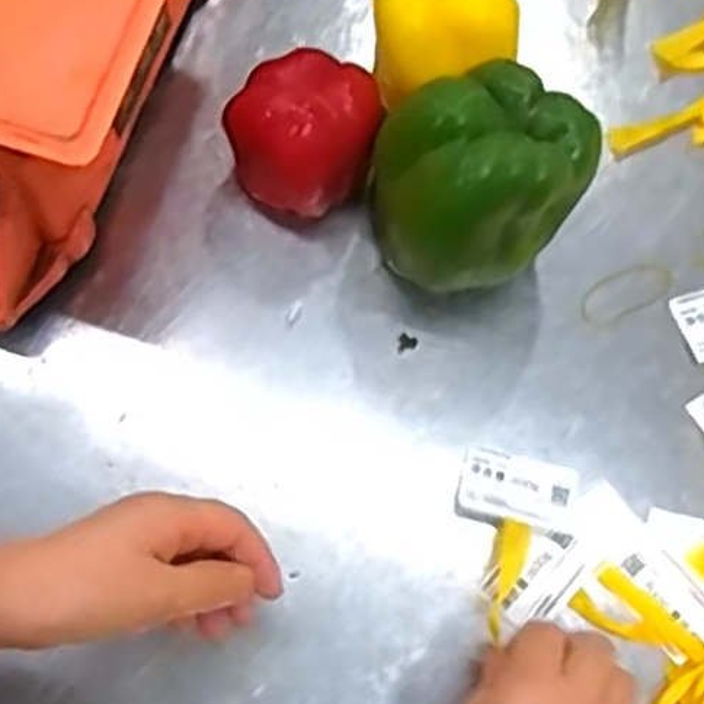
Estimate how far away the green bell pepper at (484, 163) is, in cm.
49.2
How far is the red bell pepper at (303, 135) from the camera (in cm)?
51.7
